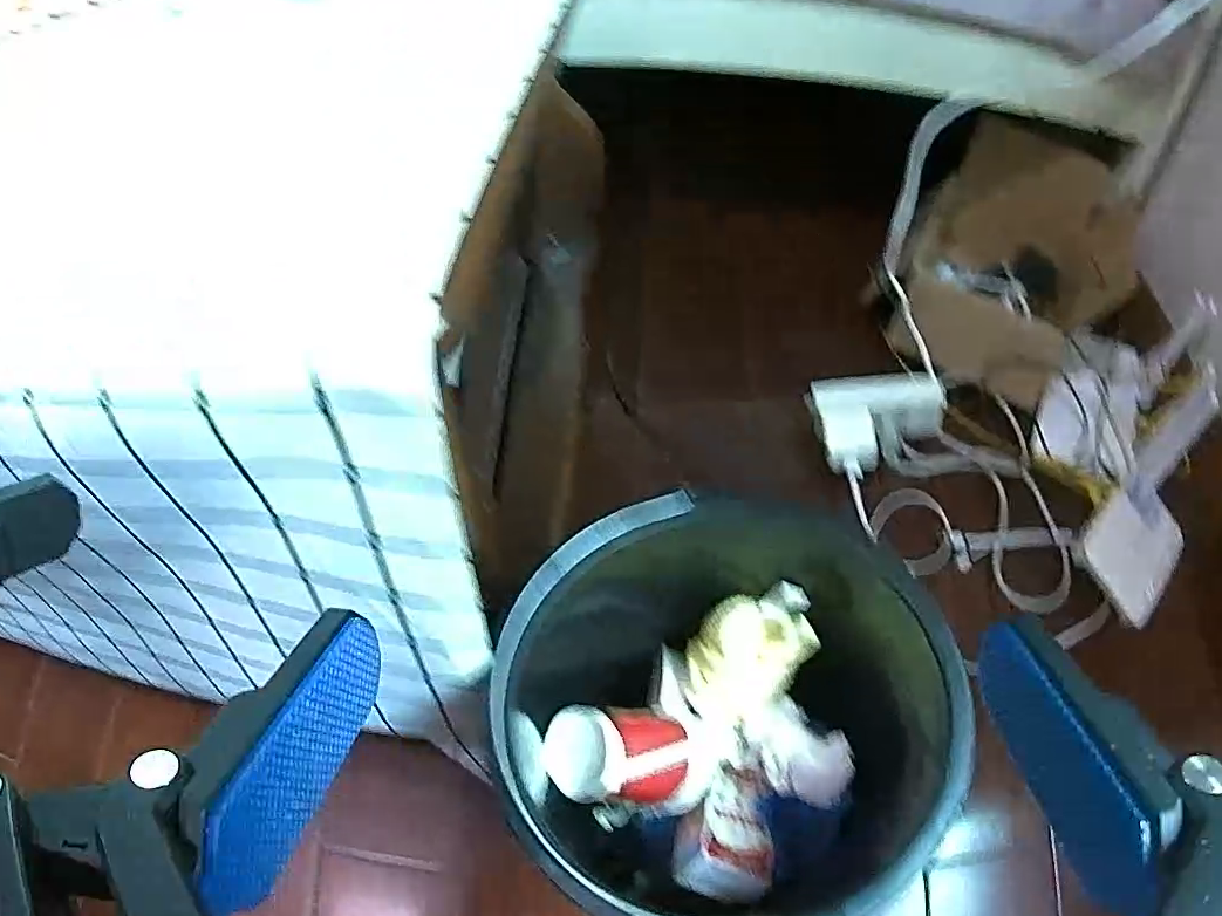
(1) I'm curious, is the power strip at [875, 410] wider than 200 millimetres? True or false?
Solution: false
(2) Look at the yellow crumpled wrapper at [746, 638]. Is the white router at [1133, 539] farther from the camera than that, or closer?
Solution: farther
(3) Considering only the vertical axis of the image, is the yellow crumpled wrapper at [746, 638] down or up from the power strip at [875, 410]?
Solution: down
